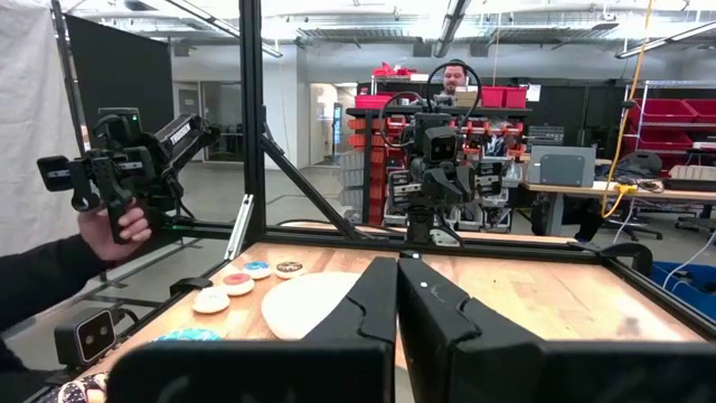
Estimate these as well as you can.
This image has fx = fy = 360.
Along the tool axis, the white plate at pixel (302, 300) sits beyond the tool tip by 33.6 centimetres.
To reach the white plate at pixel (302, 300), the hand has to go left.
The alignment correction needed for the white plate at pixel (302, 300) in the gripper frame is 9.2 centimetres to the left and 25.3 centimetres down.
